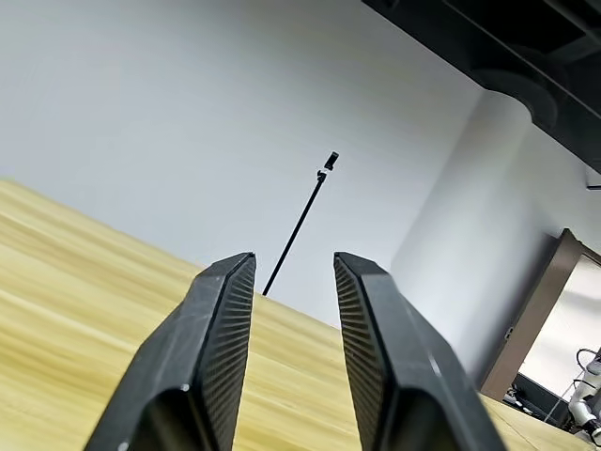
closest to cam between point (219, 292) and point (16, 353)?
Point (219, 292)
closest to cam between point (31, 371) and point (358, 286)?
Point (358, 286)
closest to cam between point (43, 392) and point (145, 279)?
Point (43, 392)
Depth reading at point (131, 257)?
69.6 centimeters
